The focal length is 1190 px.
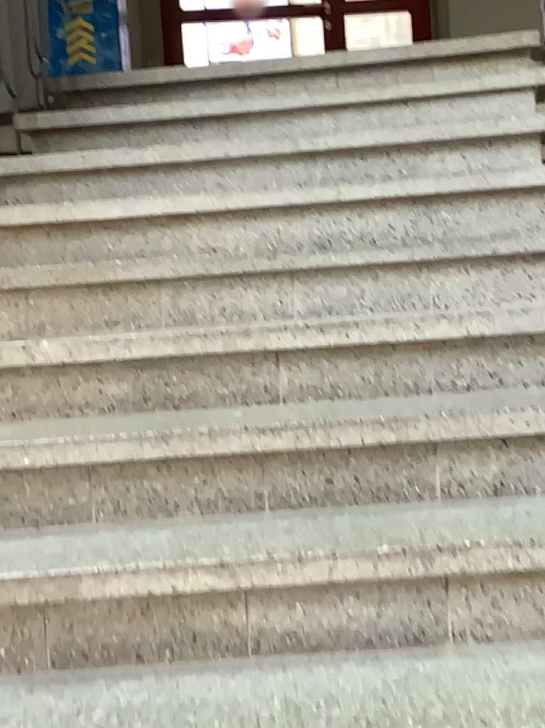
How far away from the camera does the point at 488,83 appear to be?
3.43 metres

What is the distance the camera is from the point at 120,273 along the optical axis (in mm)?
2788

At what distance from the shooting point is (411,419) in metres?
2.20

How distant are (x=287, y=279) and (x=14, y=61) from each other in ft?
6.16

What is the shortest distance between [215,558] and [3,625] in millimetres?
338

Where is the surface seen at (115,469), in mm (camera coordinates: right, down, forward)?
(-279, 187, 2146)

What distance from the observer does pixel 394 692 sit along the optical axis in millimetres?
1594

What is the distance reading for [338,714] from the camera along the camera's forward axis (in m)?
1.57

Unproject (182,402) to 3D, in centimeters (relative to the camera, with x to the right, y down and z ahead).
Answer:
(-17, 7, 231)

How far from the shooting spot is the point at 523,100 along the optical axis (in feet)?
11.0

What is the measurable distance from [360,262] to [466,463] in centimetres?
73

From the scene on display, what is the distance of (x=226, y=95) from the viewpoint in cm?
366

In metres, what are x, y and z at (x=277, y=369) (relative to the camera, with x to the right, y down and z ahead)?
(0.01, 0.01, 2.40)

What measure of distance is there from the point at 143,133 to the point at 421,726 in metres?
2.39

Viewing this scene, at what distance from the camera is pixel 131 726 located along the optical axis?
160cm

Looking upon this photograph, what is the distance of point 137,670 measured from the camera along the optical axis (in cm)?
179
